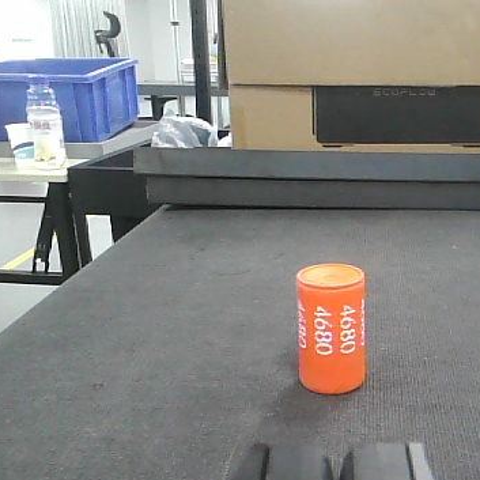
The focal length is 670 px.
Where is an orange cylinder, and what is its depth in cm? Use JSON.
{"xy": [331, 329], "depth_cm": 44.0}
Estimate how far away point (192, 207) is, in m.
0.958
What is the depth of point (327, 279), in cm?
44.3
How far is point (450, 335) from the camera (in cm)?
54.7
